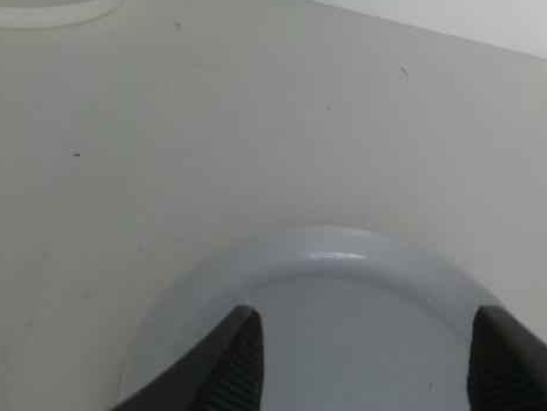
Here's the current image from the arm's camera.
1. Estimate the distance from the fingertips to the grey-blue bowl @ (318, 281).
16.5 cm away.
